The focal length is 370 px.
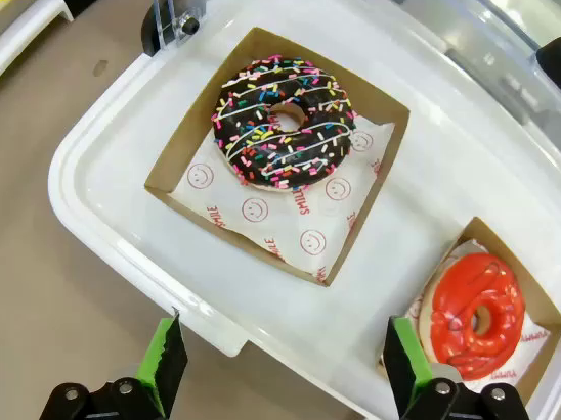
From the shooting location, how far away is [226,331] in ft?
0.70

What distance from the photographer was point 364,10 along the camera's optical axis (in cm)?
30.1

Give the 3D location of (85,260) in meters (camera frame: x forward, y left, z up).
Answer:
(0.233, 0.136, -0.034)

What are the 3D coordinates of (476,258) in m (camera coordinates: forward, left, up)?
(0.235, -0.138, -0.033)

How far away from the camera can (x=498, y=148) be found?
0.966ft

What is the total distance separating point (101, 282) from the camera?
232mm

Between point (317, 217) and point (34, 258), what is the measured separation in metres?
0.21

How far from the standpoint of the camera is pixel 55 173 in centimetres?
21.6

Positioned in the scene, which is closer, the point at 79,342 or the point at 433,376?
the point at 433,376

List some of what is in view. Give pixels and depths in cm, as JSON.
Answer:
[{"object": "striped chocolate donut", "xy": [254, 151], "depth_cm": 22.3}]

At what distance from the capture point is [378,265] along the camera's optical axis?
25.6 centimetres

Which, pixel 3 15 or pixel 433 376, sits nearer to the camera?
pixel 433 376

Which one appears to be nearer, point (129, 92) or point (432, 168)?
point (129, 92)

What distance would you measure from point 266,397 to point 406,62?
29.2cm

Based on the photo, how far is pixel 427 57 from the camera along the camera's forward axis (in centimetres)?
29.7

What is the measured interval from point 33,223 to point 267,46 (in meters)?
0.21

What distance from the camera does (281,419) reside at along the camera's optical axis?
0.755 feet

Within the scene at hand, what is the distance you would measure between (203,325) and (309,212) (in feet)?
0.34
